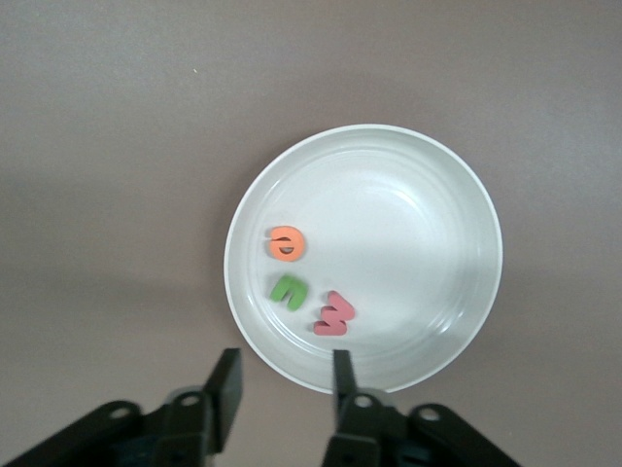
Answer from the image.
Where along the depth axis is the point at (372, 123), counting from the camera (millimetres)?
The camera is 271 millimetres from the point at (372, 123).
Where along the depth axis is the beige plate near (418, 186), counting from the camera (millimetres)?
The camera is 272 millimetres from the beige plate near (418, 186).
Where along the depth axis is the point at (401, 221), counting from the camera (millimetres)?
The camera is 279 millimetres from the point at (401, 221).
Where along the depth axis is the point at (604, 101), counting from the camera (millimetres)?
The camera is 278 millimetres from the point at (604, 101).
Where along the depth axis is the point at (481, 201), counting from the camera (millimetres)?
The camera is 264 millimetres from the point at (481, 201).
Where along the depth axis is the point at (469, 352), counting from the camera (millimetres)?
The camera is 310 millimetres from the point at (469, 352).
